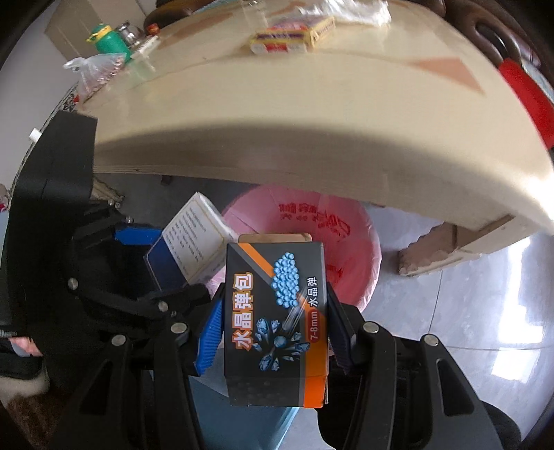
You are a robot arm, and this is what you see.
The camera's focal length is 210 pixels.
Operator: Report the depth value at the black-and-orange box at (275, 322). Use cm. Round it. Just the number.
Robot: 9
Operator: Need depth of the spot at (139, 170) from the camera. Use cm. Round it. Just the number.
Robot: 28
Operator: Check whether the distance from the camera to the spot at (431, 114) exceeds 22 cm.
Robot: Nope.
Operator: Am I right that the spot at (188, 244) is closer to the camera than the spot at (260, 298), or not?
Robot: Nope.
Operator: Which of the spot at (346, 63) or the spot at (393, 265) is the shorter distance from the camera?
Robot: spot at (346, 63)
Operator: Let me know the depth of the spot at (359, 154). Use cm. Round it. Just the number.
Robot: 12
Operator: What's the length of the vector from the spot at (431, 114) to the black-and-orange box at (275, 322) (cm)? Round it. Just the number.
Robot: 17
